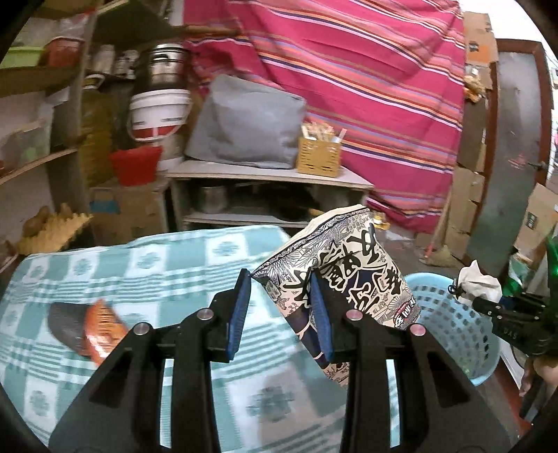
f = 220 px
The spot at pixel (133,120) and the spot at pixel (253,235): which is further from the camera? Answer in a sentence.
Seen from the camera, of the spot at pixel (133,120) and the spot at pixel (253,235) the further one is the spot at pixel (133,120).
For this image, determine the depth of the spot at pixel (246,380). (in centimeters) Answer in a sentence.
Relative to the camera, the spot at pixel (246,380) sits at a depth of 18.7 cm.
At what distance from the camera does the spot at pixel (352,154) appear in centimeters? Answer in a sentence.
The spot at pixel (352,154) is at a depth of 106.8 cm.
